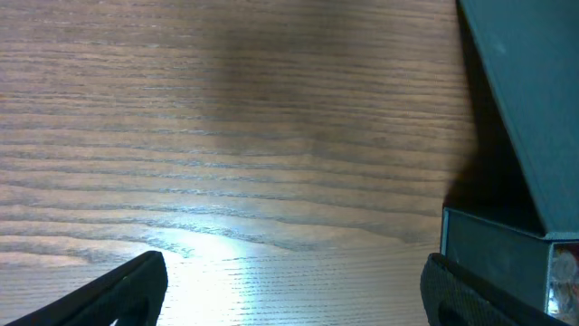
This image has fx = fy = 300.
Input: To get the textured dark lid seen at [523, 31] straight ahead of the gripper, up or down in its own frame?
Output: up
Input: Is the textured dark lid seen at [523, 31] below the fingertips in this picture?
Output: no
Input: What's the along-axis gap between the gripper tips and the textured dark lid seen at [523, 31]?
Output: about 153 mm
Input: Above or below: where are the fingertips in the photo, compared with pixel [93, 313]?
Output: above
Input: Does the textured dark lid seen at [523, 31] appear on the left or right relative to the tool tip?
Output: right
